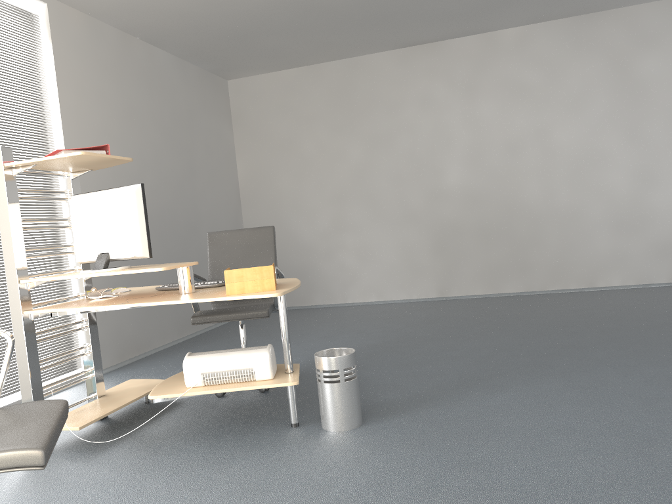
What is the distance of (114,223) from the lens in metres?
2.94

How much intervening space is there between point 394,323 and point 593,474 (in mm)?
3553

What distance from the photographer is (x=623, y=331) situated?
432 centimetres

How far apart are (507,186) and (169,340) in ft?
13.2

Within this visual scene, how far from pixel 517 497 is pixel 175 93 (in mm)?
5422

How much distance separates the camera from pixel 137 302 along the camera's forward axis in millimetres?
2793

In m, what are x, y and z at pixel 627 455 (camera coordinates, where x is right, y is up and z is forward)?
(1.13, -0.79, 2.25)

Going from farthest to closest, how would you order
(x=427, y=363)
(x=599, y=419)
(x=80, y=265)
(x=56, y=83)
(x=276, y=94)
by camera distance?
(x=276, y=94), (x=56, y=83), (x=427, y=363), (x=80, y=265), (x=599, y=419)

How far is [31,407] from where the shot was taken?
1753 mm

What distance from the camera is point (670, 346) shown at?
378cm

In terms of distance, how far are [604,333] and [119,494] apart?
3509 mm

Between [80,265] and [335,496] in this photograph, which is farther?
[80,265]

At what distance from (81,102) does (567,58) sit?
496 cm

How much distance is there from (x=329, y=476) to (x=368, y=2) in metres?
4.35

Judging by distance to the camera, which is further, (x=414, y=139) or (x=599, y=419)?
(x=414, y=139)

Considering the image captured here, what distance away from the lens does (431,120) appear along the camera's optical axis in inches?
268

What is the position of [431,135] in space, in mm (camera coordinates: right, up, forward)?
(1117, 1362, 6807)

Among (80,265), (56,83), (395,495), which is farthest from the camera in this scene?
(56,83)

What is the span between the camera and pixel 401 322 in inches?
223

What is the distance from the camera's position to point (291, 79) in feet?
23.7

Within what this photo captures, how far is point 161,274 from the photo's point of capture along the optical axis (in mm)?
5648

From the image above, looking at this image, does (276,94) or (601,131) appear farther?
(276,94)

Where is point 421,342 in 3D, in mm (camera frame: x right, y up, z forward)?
(687, -724, 4671)
